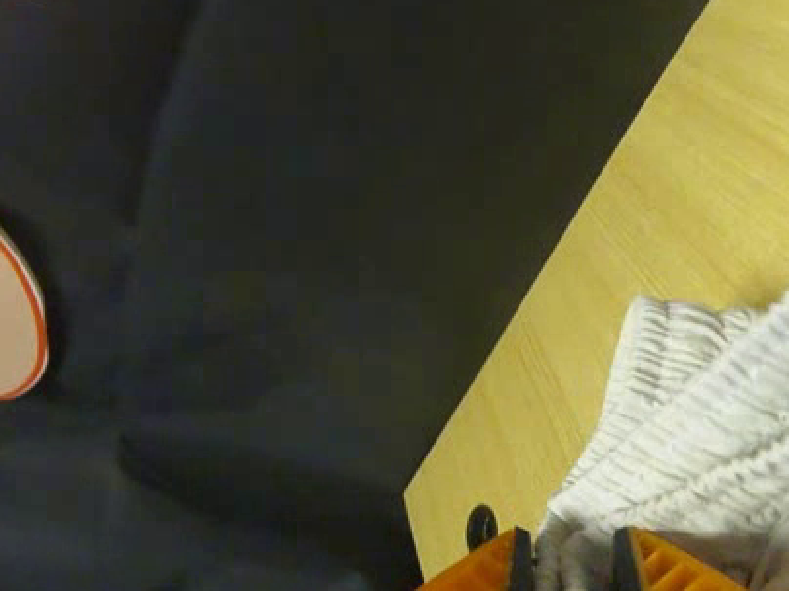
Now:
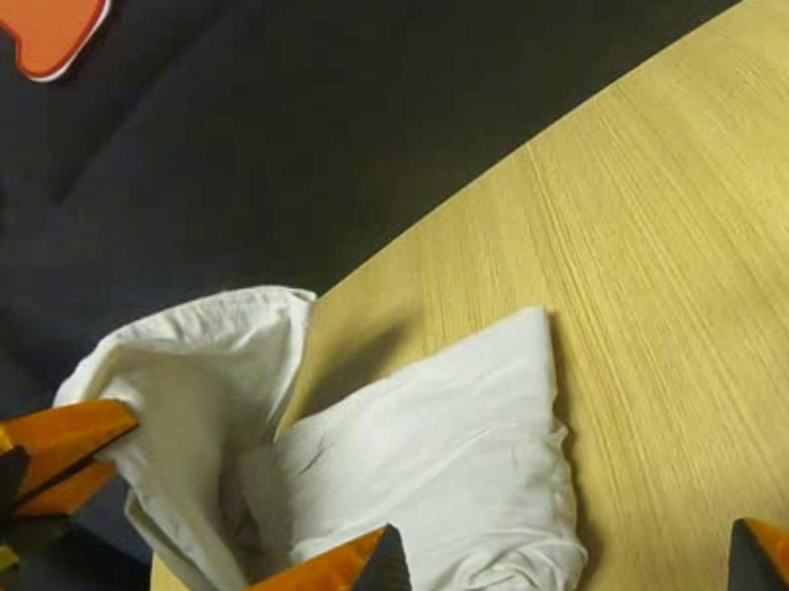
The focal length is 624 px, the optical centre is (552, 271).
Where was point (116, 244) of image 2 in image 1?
[247, 255]
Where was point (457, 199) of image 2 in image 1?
[718, 31]
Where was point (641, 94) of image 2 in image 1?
out of view
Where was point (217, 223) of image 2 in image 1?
[400, 161]
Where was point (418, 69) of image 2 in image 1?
out of view
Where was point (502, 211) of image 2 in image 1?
out of view
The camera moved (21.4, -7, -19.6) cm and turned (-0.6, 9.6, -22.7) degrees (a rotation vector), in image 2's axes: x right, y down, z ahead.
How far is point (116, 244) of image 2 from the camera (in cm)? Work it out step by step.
Match in image 1: (247, 255)
Lens distortion: too large to triangulate
Depth ≈ 52.5 cm
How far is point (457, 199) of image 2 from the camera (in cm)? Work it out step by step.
Match in image 1: (718, 31)
Lens distortion: too large to triangulate
Depth ≈ 62.2 cm
